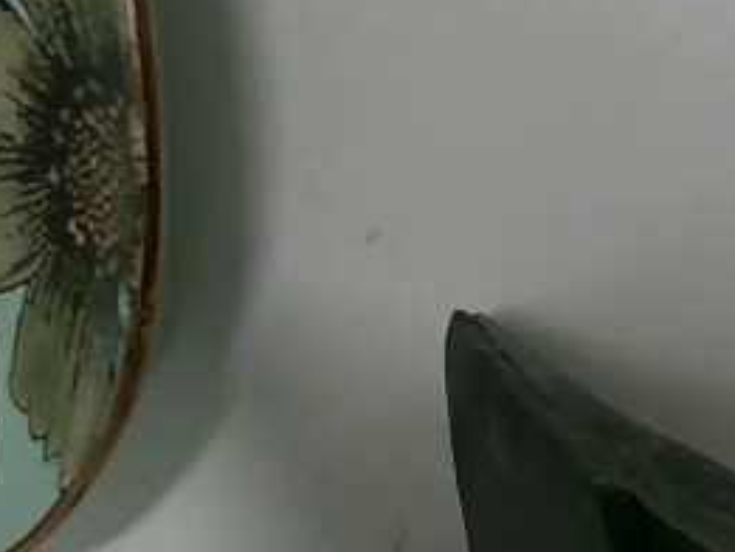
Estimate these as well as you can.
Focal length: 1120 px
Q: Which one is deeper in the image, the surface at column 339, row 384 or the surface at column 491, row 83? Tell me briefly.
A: Farther: the surface at column 339, row 384
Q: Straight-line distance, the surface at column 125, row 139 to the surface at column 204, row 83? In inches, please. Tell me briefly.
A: Just about 0.8 inches.
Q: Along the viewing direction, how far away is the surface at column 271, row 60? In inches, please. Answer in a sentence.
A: It's about 6.7 inches away.
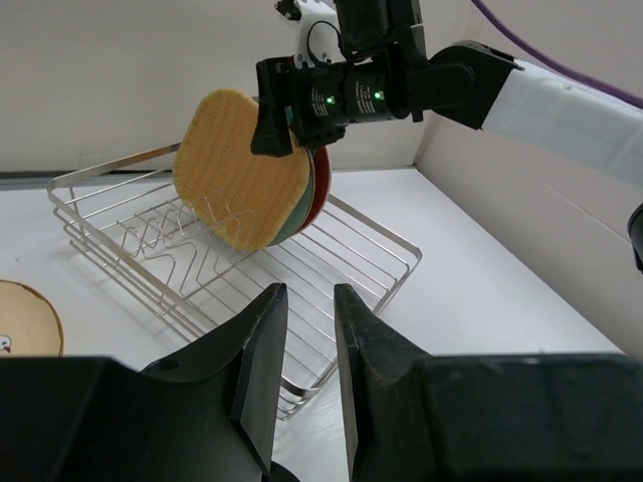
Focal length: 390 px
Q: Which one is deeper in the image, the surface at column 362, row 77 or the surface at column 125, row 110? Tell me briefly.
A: Farther: the surface at column 125, row 110
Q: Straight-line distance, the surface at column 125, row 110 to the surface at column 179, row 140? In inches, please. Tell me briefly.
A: Just about 4.1 inches.
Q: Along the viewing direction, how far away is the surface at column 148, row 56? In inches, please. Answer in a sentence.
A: It's about 23.7 inches away.
